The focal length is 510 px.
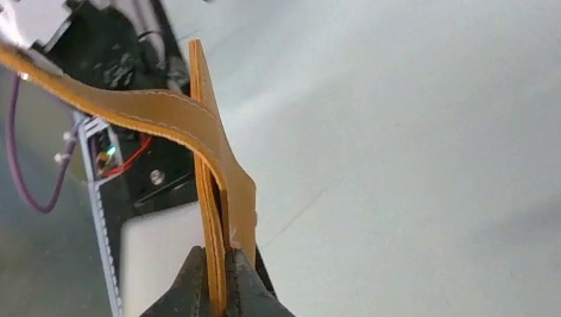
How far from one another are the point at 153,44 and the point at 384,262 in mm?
364

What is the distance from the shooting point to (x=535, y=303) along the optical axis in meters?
0.35

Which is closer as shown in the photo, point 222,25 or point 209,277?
point 209,277

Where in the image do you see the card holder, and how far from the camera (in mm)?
[219,173], 119 mm

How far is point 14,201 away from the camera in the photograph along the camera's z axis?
552mm

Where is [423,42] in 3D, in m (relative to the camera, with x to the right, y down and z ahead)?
(0.123, -0.100, 0.471)

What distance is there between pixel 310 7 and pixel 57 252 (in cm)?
35.9

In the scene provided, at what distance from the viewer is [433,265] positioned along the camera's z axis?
1.244ft

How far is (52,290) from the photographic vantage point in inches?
18.78

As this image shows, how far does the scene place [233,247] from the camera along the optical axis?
0.13 metres

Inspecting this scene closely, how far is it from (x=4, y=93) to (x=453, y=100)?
1.819 ft

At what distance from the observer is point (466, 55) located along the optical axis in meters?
0.45

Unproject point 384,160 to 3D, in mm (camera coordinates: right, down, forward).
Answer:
(83, 3, 431)

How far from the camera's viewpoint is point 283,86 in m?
0.50

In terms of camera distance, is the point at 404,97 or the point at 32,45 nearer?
the point at 32,45

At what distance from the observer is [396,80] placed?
1.520 ft

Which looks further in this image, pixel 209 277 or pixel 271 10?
pixel 271 10

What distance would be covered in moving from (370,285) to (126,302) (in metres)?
0.21
